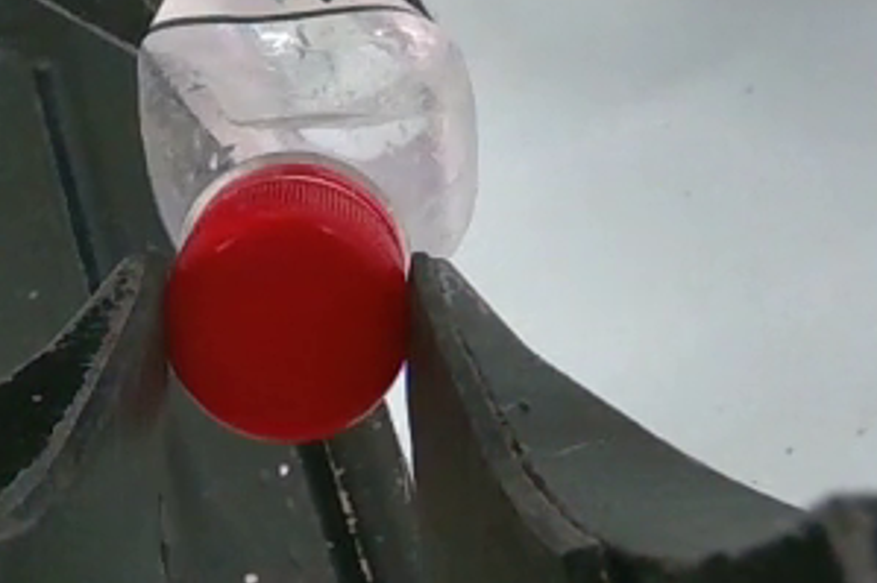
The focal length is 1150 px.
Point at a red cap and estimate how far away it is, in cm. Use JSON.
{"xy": [283, 303], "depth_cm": 13.7}
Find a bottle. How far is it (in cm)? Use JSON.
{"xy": [303, 104], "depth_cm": 20.7}
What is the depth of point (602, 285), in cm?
36.8
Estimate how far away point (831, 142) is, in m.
0.350
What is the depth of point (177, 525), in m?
0.084
